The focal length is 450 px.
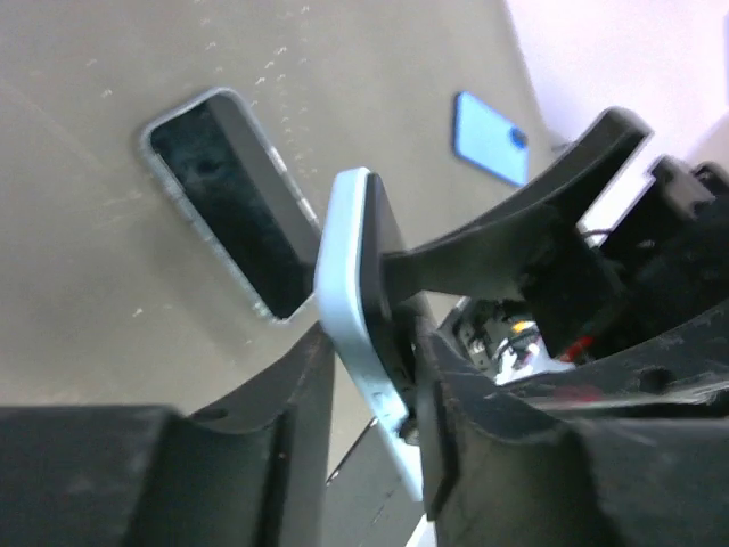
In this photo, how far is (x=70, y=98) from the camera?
0.754 ft

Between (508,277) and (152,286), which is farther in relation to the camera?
(152,286)

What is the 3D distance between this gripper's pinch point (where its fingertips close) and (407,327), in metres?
0.014

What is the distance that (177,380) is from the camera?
26.6 cm

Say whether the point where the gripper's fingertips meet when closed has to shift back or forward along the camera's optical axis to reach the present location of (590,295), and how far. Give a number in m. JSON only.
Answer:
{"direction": "forward", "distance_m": 0.040}

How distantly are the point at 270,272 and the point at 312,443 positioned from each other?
0.746ft

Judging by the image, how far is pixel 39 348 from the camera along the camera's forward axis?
0.219 meters

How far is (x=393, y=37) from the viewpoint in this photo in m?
0.405

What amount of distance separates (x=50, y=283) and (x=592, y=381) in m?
0.248

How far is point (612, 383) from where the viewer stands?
13.2 cm

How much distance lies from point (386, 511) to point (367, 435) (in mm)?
70

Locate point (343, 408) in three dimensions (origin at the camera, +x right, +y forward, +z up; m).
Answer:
(-0.022, 0.356, -0.107)

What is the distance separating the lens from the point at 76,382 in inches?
9.07

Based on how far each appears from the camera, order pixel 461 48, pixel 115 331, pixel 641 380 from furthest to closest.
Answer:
pixel 461 48
pixel 115 331
pixel 641 380

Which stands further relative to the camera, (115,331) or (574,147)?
(115,331)

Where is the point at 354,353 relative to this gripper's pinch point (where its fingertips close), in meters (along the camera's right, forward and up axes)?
(-0.005, -0.021, -0.004)

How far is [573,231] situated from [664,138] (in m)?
0.540

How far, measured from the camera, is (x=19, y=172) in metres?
0.215

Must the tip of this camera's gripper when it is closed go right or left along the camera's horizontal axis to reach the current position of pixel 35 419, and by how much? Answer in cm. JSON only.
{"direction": "left", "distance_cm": 2.7}

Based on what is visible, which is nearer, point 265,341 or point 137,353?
point 137,353

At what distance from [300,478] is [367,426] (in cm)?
31.7

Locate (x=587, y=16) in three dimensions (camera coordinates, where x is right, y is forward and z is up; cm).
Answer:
(27.8, 56.4, 33.0)

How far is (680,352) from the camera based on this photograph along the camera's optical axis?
126mm

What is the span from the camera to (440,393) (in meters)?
0.087

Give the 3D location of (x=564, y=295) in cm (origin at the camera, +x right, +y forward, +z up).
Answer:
(8.9, 20.4, -1.0)

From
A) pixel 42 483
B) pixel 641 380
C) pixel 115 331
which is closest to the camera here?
pixel 42 483

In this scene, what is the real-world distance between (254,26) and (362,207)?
233 millimetres
